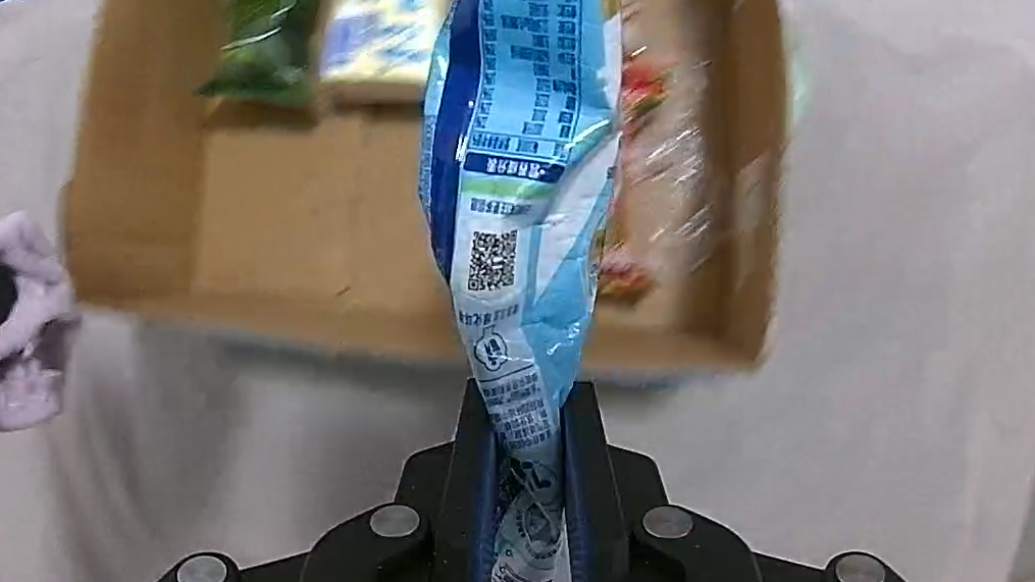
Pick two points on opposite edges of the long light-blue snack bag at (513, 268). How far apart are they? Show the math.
True size ≈ 2.6 cm
Edge pixels: (435, 257), (595, 281)
Size in the image = √((595 - 435)² + (281 - 257)²) = 162 px
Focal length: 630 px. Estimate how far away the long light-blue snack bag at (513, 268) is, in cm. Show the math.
Distance = focal length × true size / size in the image = 630 × 2.6 / 162 = 10.1 cm
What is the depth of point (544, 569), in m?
0.107
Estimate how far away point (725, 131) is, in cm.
30.2
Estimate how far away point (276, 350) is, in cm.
33.8
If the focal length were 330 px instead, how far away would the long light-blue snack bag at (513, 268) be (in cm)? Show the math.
Distance = focal length × true size / size in the image = 330 × 2.6 / 162 = 5.3 cm
